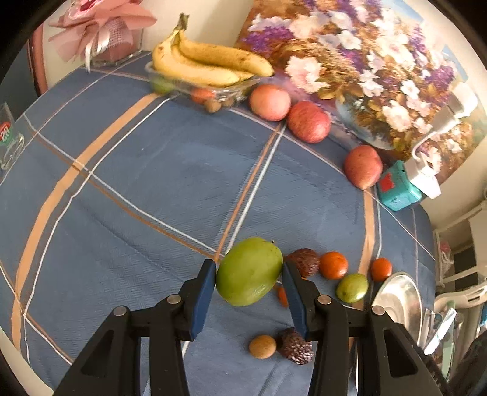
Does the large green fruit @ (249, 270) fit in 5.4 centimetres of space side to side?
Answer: yes
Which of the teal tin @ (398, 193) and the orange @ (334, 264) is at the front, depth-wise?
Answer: the orange
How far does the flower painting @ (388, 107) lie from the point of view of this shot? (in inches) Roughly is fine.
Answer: about 10 inches
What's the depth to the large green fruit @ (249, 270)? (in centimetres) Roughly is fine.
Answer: about 10 centimetres
